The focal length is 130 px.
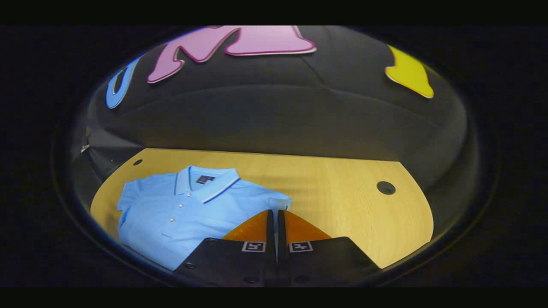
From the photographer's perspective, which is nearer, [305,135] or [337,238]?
[337,238]

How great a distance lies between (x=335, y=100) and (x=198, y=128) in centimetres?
38.5

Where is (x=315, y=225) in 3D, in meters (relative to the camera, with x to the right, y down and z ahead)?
(0.070, 0.117, 0.186)

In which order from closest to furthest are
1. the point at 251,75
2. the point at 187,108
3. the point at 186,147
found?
the point at 251,75
the point at 187,108
the point at 186,147

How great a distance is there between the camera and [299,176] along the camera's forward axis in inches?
11.65

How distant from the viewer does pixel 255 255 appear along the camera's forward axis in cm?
5.6

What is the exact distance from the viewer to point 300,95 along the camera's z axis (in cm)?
22.5

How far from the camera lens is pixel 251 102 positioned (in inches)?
9.99

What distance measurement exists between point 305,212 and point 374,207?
160mm

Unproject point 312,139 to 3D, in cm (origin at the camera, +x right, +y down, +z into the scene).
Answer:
(10.0, -7.4, 32.7)

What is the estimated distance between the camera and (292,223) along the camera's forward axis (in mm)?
111

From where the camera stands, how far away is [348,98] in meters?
0.203

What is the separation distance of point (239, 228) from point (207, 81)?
1.055ft

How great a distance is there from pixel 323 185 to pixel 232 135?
281 mm

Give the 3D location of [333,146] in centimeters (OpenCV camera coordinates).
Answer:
(16.6, -5.8, 33.2)

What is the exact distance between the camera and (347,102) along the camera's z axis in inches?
8.38

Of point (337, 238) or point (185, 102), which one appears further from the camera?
point (185, 102)

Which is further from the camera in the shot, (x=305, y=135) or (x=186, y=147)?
(x=186, y=147)

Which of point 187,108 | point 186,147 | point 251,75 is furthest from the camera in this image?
point 186,147

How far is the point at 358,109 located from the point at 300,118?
0.145 m

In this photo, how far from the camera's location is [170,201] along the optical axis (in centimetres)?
21.3

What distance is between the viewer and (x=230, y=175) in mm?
286

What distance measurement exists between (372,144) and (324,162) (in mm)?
170
